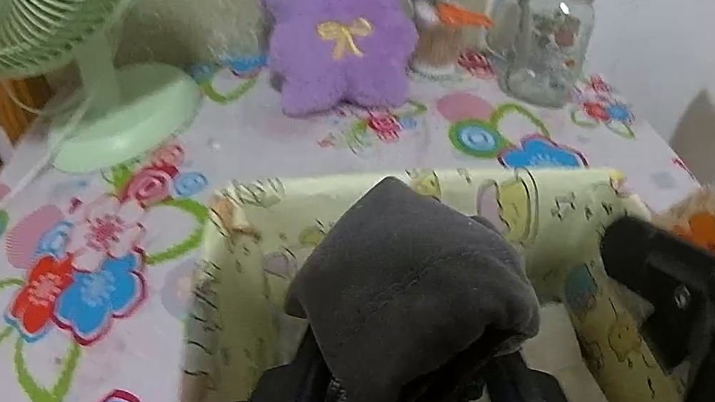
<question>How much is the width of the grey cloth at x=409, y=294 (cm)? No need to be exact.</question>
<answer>5</answer>
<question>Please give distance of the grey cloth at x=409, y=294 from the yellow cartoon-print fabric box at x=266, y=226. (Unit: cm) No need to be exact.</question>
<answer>11</answer>
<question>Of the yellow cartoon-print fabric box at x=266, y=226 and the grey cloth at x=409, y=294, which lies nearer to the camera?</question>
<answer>grey cloth</answer>
